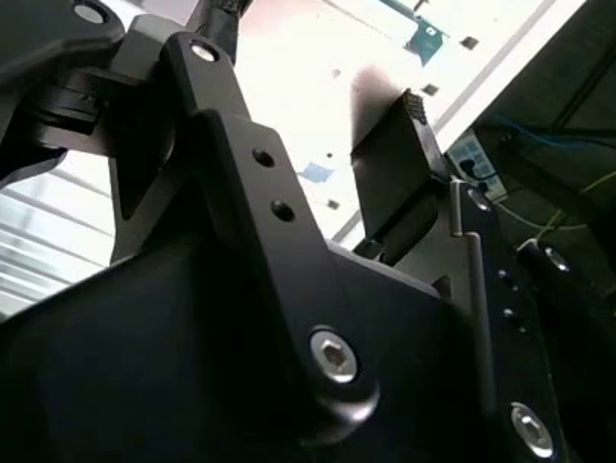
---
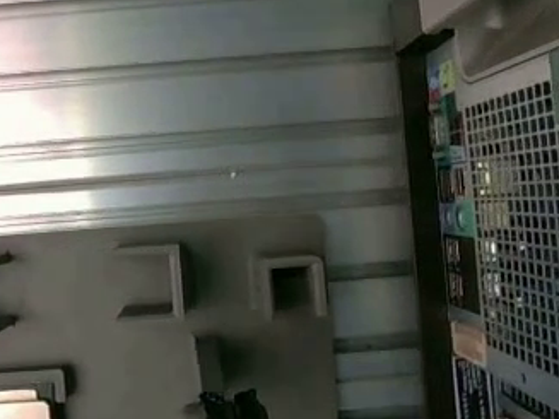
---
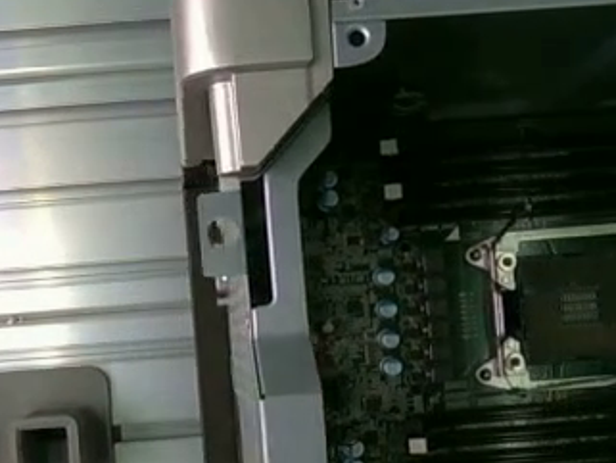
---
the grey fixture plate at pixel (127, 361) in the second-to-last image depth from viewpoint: 0.359 m.
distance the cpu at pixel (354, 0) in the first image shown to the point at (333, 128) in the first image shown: 0.033 m.
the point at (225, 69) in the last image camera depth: 0.213 m.
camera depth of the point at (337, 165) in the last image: 0.365 m.
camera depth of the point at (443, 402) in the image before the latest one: 0.372 m.
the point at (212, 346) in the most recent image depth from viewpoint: 0.348 m.
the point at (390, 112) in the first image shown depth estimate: 0.155 m.
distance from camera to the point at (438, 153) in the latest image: 0.373 m.
